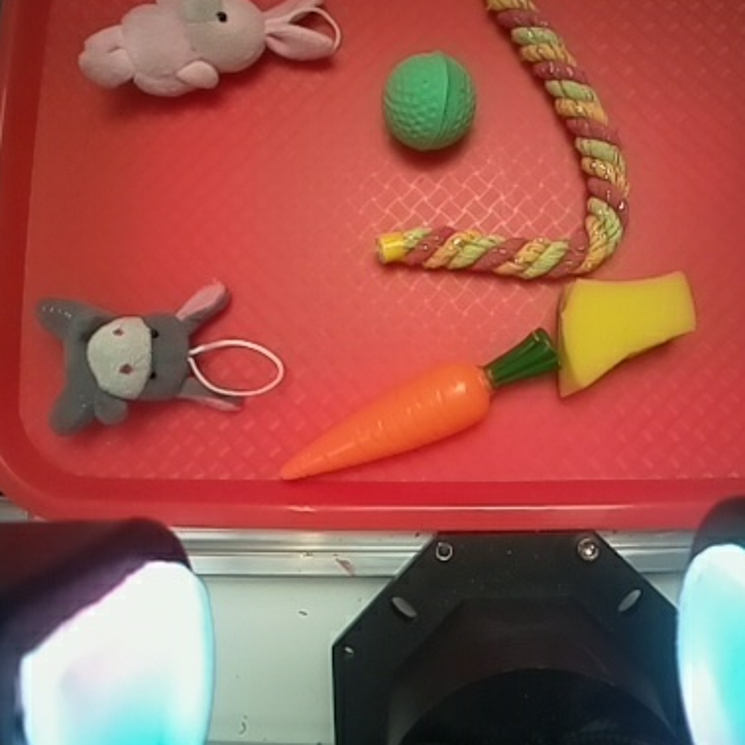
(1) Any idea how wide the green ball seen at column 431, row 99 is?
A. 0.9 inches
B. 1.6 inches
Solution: B.
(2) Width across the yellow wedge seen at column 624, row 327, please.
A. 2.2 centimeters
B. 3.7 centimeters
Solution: B.
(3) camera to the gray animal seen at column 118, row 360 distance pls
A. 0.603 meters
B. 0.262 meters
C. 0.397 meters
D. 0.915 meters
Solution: B.
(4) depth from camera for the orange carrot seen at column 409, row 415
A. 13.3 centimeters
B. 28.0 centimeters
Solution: B.
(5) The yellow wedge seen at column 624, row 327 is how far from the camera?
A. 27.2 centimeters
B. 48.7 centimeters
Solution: A.
